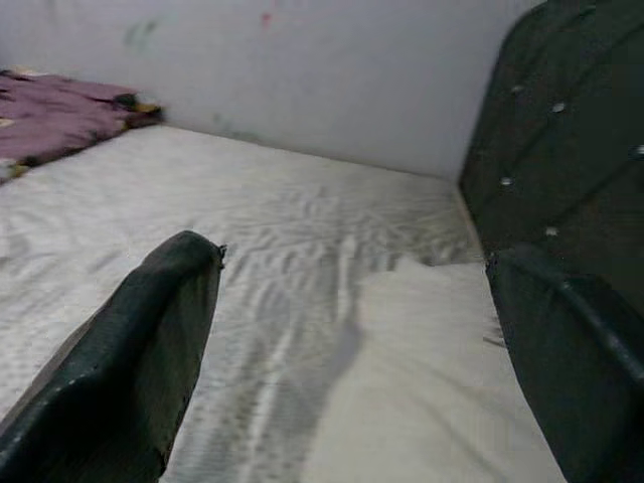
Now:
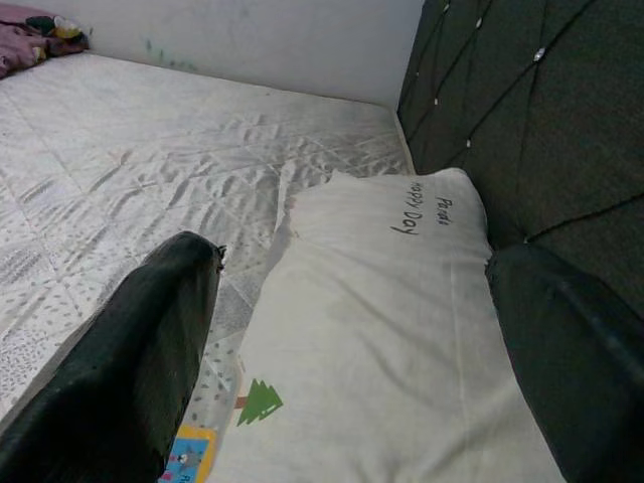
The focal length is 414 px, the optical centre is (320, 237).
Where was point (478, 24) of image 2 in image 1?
[560, 108]
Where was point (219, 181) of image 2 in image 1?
[279, 257]
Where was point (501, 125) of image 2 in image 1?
[599, 219]
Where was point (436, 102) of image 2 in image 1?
[508, 181]
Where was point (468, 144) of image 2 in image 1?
[552, 232]
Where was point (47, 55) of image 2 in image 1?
[128, 127]
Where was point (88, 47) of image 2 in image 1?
[163, 120]
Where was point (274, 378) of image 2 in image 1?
out of view
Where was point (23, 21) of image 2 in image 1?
[111, 98]
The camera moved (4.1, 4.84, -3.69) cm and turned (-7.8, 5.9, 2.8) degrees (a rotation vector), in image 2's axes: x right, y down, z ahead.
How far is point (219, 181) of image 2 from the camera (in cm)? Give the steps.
Match in image 1: (279, 257)
Lens distortion: small
Without the rotation = (279, 257) rotated by (7.8, -5.9, -2.8) degrees = (235, 203)
Disparity in y = 203 - 181 = 22 px
Pixels from centre = 203 - 237 = -34 px
Depth = (focal length × move down - pixels from centre × move ahead) / disparity = (414 × 4.84 - (-34) × (-3.69)) / 22 = (2003.76 - 125.46) / 22 = 1878.3 / 22 = 85.4 cm
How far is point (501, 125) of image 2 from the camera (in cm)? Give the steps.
Match in image 1: (599, 219)
Lens distortion: small
Without the rotation = (599, 219) rotated by (7.8, -5.9, -2.8) degrees = (542, 153)
Disparity in x = 542 - 501 = 41 px
Pixels from centre = 542 - 320 = 222 px
Depth = (focal length × move right - pixels from centre × move ahead) / disparity = (414 × 4.1 - 222 × (-3.69)) / 41 = (1697.4 - (-819.18)) / 41 = 2516.58 / 41 = 61.4 cm
